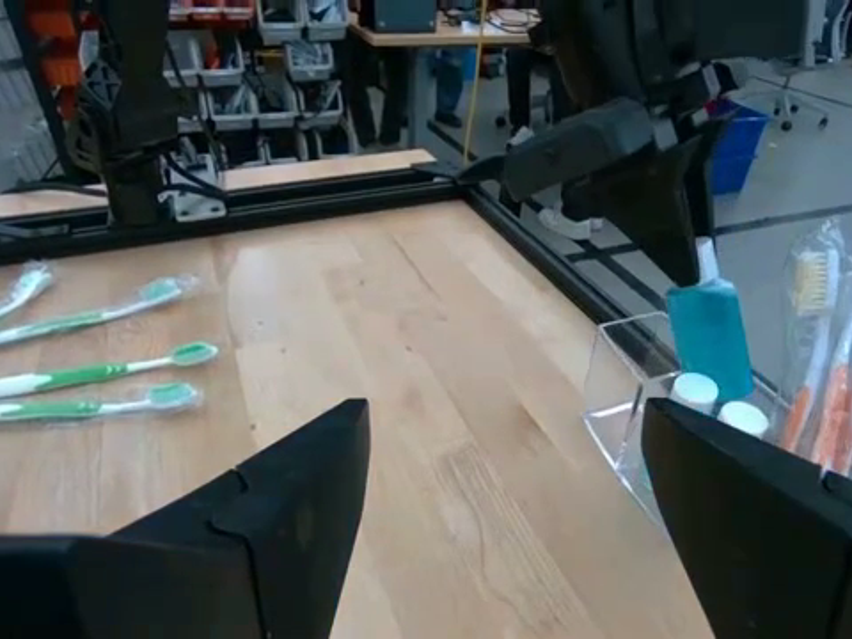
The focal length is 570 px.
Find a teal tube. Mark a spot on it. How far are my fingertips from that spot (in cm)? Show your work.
Where the fingertips would meet: at (504, 421), depth ≈ 10.9 cm
Teal tube: at (709, 338), depth ≈ 30.0 cm
Forward = object depth - fingertip depth = 30.0 - 10.9 = 19.1 cm
Right of the fingertips ≈ 12.6 cm
Down from the fingertips ≈ -1.1 cm
Straight-line distance = √(forward² + right² + down²) = √(19.1² + 12.6² + (-1.1)²) = 22.9 cm
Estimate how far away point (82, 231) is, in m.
0.573
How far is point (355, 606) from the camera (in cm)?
29.7
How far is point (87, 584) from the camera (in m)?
0.036
